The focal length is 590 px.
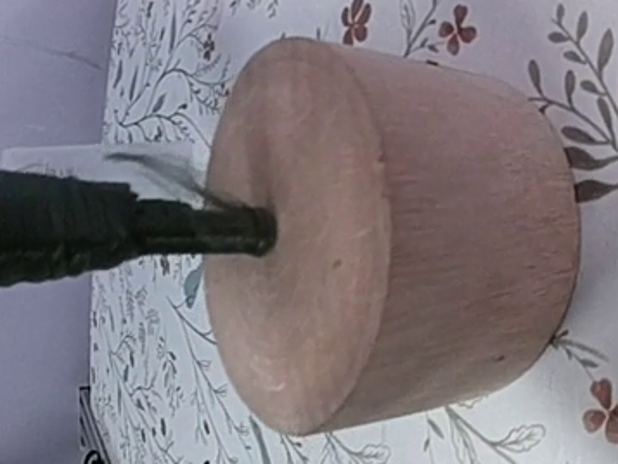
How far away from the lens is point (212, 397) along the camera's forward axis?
272mm

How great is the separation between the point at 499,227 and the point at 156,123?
0.981 ft

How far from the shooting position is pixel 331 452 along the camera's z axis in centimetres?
18.2

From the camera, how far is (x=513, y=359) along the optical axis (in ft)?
0.357

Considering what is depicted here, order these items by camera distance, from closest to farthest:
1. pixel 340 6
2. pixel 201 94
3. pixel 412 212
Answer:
pixel 412 212, pixel 340 6, pixel 201 94

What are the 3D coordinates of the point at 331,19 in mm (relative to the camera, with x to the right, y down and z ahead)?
(8, -69, 184)

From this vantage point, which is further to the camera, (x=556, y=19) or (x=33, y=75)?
(x=33, y=75)

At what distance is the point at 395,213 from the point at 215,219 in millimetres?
38

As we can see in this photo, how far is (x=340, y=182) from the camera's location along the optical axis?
9.4 centimetres

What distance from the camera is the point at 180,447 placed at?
0.316 metres

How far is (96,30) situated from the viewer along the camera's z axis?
0.545 metres

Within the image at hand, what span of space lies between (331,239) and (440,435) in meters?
0.072

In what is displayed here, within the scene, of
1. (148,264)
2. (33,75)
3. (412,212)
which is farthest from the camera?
(33,75)

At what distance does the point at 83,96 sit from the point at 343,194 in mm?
539

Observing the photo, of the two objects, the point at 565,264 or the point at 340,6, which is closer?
the point at 565,264

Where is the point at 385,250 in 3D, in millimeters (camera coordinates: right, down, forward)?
(11, 3, 85)

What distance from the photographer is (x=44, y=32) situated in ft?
1.707

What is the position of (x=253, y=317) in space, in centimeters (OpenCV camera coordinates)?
(-1.1, 1.8, 12.0)

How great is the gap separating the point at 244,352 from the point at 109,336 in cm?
39.7

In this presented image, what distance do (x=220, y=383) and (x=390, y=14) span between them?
18.0 cm

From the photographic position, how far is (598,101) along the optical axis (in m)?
0.102

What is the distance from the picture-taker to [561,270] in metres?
0.104
